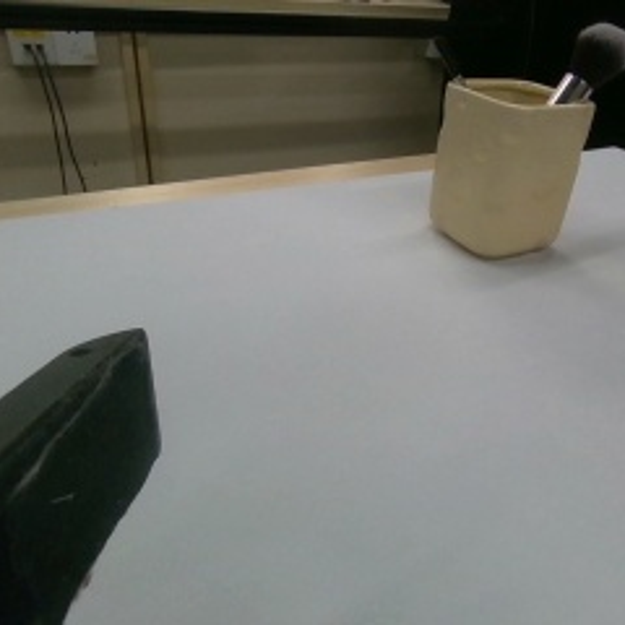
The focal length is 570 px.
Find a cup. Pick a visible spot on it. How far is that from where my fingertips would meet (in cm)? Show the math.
Where the fingertips would meet: pixel (416, 345), depth ≈ 11.2 cm
Cup: pixel (511, 162), depth ≈ 36.2 cm
Forward = object depth − fingertip depth = 36.2 − 11.2 = 25.0 cm
Right of the fingertips ≈ 8.5 cm
Down from the fingertips ≈ -10.3 cm
Distance = √(forward² + right² + down²) = √(25.0² + 8.5² + (-10.3)²) = 28.3 cm
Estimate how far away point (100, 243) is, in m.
0.378
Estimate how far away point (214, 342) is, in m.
0.296
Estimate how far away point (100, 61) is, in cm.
131.2
